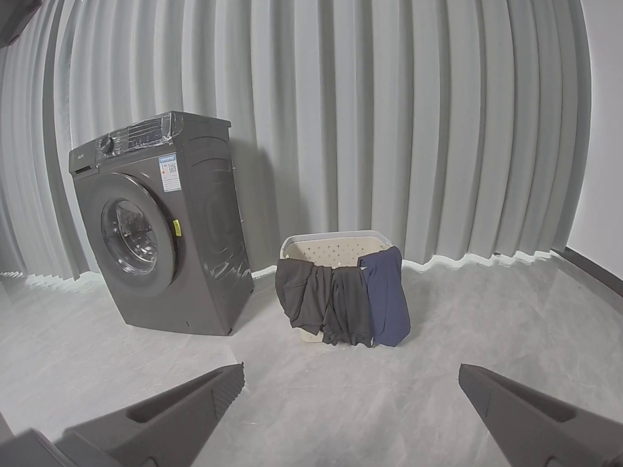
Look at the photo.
Which is nearer in depth, the dark grey washing machine or the laundry basket? Reply in plain English. Answer: The dark grey washing machine, by the look of it.
Ignore everything else; how wide is the navy garment at column 383, row 275? Tell me briefly. Answer: roughly 4.5 inches
